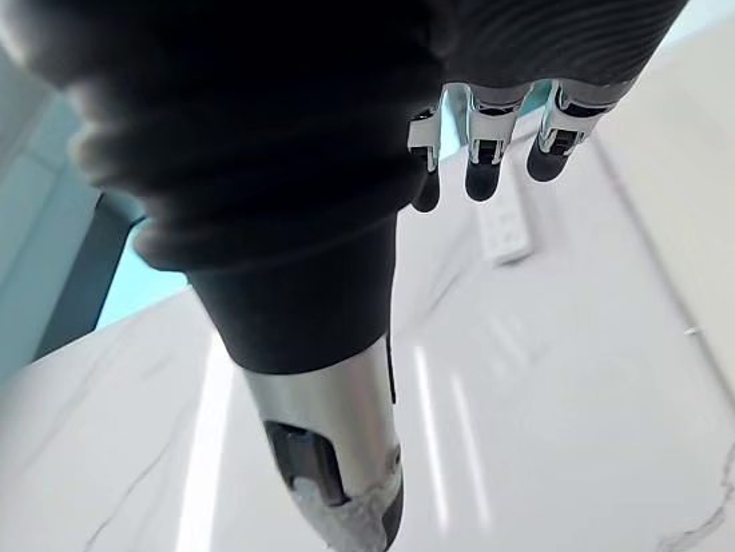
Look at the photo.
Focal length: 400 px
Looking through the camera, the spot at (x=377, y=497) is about 7.2 cm away.
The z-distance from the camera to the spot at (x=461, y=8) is 6.1 cm.
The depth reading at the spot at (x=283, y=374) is 6.1 cm.
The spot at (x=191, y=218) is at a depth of 4.9 cm.
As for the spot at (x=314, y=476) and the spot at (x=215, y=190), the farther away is the spot at (x=314, y=476).
